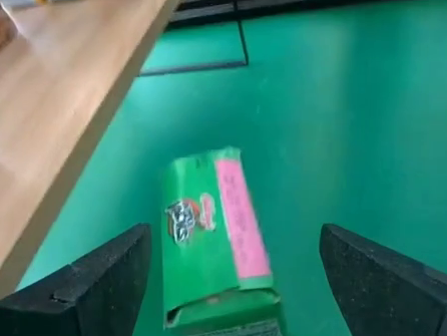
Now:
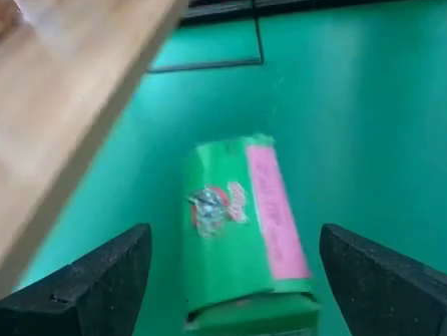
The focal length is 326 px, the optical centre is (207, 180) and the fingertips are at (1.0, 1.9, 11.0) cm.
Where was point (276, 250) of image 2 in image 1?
[241, 252]
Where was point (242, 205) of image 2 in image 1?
[211, 214]
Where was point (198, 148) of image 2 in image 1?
[175, 163]
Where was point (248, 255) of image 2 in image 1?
[217, 258]
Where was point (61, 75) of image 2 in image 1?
[55, 87]
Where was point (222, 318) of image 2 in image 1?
[197, 315]
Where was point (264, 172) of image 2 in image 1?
[231, 184]
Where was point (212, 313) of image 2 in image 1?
[188, 311]
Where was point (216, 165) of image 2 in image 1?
[189, 180]
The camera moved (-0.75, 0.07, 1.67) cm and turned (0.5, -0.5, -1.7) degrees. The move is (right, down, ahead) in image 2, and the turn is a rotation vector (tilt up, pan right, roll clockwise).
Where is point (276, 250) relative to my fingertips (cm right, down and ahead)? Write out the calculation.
In image 1: (241, 252)
Lens distortion: small
Corrected for the turn = (241, 252) rotated by (-0.5, 0.5, 1.7) degrees = (242, 256)
Disparity in x = 242 - 276 = -34 px
Pixels from centre = 242 - 207 = 35 px
Depth = (focal length × move right - pixels from centre × move ahead) / disparity = (326 × (-0.75) - 35 × 1.67) / (-34) = (-244.5 - 58.45) / (-34) = -302.95 / (-34) = 8.9 cm
Right of the camera = (x - centre x) × depth / focal length = (276 - 207) × 8.9 / 326 = 1.9 cm
Down from the camera = (y - centre y) × depth / focal length = (250 - 180) × 8.9 / 326 = 1.9 cm
From the fingertips = (right, down, depth) - fingertips = (1.9, 1.9, 8.9) - (1.0, 1.9, 11.0) = (0.9, 0.0, -2.1) cm
If I closed now, would that point be between the fingertips? yes
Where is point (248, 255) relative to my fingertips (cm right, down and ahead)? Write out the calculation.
In image 1: (217, 258)
Lens distortion: small
Corrected for the turn = (217, 258) rotated by (-0.5, 0.5, 1.7) degrees = (218, 261)
Disparity in x = 218 - 248 = -30 px
Pixels from centre = 218 - 207 = 11 px
Depth = (focal length × move right - pixels from centre × move ahead) / disparity = (326 × (-0.75) - 11 × 1.67) / (-30) = (-244.5 - 18.37) / (-30) = -262.87 / (-30) = 8.8 cm
Right of the camera = (x - centre x) × depth / focal length = (248 - 207) × 8.8 / 326 = 1.1 cm
Down from the camera = (y - centre y) × depth / focal length = (255 - 180) × 8.8 / 326 = 2.0 cm
From the fingertips = (right, down, depth) - fingertips = (1.1, 2.0, 8.8) - (1.0, 1.9, 11.0) = (0.1, 0.1, -2.2) cm
If I closed now, would that point be between the fingertips? yes
